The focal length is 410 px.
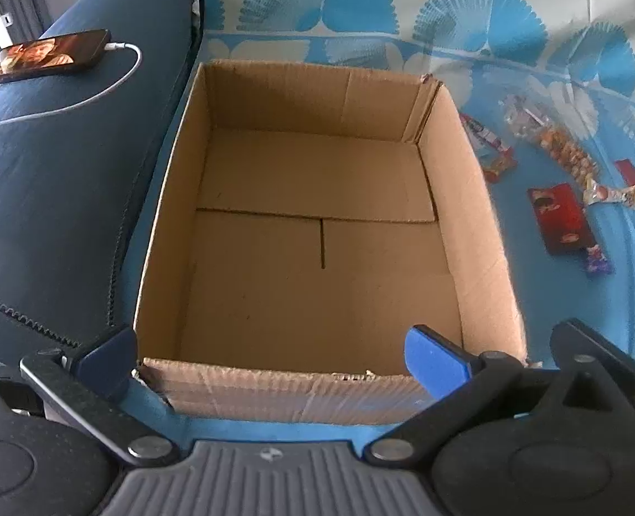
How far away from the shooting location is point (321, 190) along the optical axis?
18.22 inches

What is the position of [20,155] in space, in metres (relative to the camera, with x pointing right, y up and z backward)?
(-0.259, 0.086, -0.286)

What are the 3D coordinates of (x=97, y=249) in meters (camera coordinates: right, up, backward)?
(-0.199, 0.005, -0.338)

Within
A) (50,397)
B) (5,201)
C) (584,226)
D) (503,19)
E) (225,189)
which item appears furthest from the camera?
(503,19)

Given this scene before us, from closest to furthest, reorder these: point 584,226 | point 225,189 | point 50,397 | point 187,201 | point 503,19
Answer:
point 50,397 → point 187,201 → point 225,189 → point 584,226 → point 503,19

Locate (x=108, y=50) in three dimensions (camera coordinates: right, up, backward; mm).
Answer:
(-223, 224, -363)

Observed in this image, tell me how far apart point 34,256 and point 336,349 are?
272mm

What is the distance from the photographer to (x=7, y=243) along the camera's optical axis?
0.254 m

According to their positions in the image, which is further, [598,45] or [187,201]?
[598,45]

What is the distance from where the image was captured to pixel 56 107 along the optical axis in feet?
1.046

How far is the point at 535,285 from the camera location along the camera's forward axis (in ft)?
1.494

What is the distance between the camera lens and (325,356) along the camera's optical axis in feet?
1.202

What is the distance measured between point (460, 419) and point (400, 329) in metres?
0.320

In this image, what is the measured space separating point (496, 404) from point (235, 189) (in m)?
0.403

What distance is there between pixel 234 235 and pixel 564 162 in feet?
1.680

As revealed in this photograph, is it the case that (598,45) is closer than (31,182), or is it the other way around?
(31,182)

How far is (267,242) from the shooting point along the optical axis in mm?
420

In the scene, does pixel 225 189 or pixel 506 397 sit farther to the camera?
pixel 225 189

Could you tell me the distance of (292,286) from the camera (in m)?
0.398

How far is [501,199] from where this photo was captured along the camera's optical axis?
0.521 m

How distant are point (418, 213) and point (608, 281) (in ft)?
0.983

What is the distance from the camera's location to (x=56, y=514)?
0.040 meters

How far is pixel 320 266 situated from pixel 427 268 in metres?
0.113
